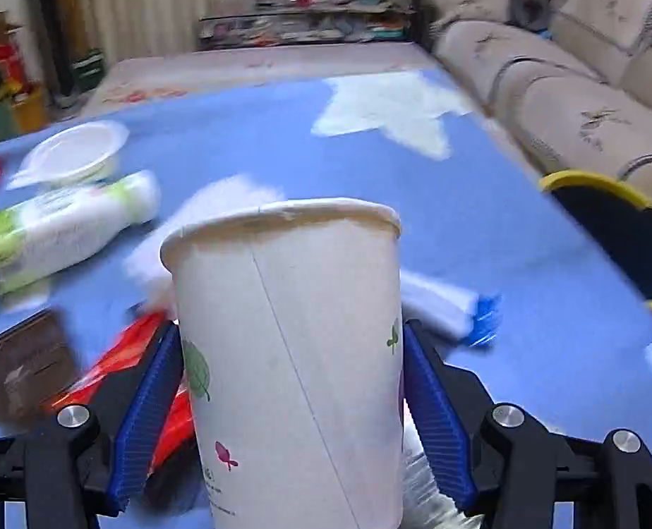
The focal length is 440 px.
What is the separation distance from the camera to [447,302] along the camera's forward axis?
0.873 feet

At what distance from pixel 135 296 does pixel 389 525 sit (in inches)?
9.46

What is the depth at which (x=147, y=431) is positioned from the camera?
0.081 meters

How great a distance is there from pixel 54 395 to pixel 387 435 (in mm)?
197

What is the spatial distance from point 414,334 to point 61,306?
26.3 cm

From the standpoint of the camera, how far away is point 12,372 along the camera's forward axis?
210mm

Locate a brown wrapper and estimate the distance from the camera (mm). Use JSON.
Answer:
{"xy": [31, 375], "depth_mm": 211}

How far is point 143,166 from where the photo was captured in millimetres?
386

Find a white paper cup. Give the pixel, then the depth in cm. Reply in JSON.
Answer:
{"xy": [288, 375], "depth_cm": 9.1}

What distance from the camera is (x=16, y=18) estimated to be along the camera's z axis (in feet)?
5.321

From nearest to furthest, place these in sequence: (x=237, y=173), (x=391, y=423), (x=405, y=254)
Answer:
(x=391, y=423), (x=405, y=254), (x=237, y=173)

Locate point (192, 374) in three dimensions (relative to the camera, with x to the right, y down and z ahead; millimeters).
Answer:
(-32, 27, 99)

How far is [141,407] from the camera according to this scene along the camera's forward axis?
0.263ft

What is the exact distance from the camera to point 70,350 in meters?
0.216

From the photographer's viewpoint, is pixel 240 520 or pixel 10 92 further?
pixel 10 92

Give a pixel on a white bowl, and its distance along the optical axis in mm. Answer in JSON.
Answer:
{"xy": [77, 156], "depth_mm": 330}

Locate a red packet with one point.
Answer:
[114, 360]

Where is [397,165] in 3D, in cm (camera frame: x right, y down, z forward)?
(6.9, -9.3, 40.3)

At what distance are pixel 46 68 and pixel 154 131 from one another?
2.173m

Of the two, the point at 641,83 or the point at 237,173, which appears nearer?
the point at 237,173

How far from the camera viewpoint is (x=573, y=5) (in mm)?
1600
